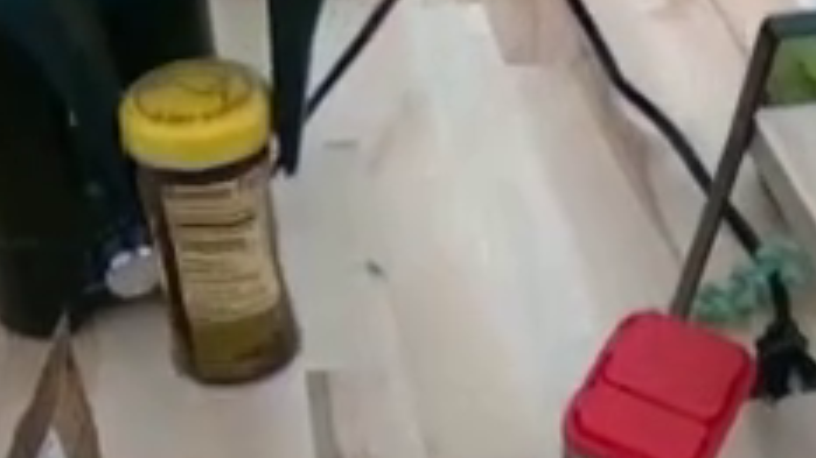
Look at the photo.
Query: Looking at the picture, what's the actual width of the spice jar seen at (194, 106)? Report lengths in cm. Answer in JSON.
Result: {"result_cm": 4}
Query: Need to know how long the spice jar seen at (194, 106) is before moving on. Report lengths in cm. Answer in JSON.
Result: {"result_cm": 11}
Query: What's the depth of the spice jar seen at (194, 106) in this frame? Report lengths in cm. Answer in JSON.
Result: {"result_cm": 35}
